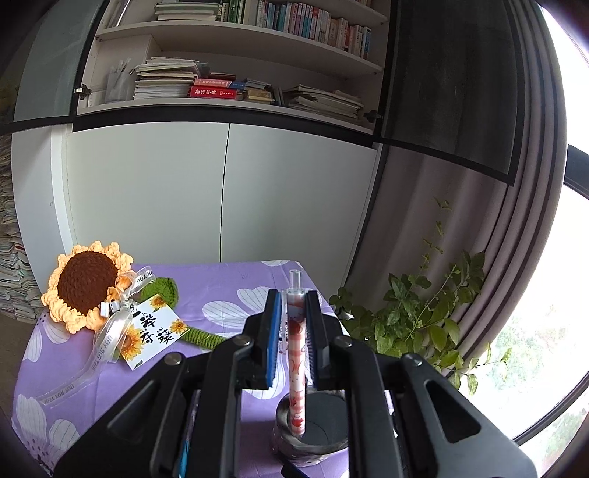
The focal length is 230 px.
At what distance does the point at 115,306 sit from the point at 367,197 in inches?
32.77

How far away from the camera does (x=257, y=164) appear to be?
2.016ft

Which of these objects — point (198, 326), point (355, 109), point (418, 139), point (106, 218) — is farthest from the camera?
point (355, 109)

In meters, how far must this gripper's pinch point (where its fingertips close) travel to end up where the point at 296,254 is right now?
0.691

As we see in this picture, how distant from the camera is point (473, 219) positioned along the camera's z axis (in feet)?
1.653

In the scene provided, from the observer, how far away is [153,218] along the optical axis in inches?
22.12

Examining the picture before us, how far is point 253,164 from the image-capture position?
0.610 m

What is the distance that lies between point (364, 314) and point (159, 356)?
1.921 ft

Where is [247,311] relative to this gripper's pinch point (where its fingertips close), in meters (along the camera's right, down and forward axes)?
(-0.083, 0.088, 0.240)

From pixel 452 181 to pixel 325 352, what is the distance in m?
0.688

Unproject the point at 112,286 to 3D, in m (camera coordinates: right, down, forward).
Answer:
(-0.300, 0.076, 0.275)

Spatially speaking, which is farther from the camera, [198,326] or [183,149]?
[183,149]

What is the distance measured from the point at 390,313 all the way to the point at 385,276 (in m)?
0.332

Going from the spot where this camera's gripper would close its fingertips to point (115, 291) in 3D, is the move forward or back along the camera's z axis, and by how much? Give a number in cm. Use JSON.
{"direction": "forward", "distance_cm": 12.7}

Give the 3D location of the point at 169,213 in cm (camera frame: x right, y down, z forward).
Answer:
(-36.4, -7.6, 57.6)

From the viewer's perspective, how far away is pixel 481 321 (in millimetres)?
455

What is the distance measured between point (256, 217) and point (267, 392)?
0.531 meters

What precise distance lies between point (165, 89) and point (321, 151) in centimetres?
52.1

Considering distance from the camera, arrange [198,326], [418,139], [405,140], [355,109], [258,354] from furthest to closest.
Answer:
[355,109] > [405,140] > [418,139] > [198,326] > [258,354]

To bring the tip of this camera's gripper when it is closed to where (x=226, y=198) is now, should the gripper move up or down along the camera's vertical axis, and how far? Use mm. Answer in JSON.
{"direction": "up", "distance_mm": 156}

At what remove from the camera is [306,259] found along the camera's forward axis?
0.849 metres

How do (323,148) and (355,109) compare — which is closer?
(323,148)

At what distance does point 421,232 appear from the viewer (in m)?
0.669

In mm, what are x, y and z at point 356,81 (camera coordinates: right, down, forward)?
(256, -673, 759)

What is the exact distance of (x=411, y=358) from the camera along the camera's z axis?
66 mm

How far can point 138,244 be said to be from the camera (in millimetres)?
573

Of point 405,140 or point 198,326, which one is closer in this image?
point 198,326
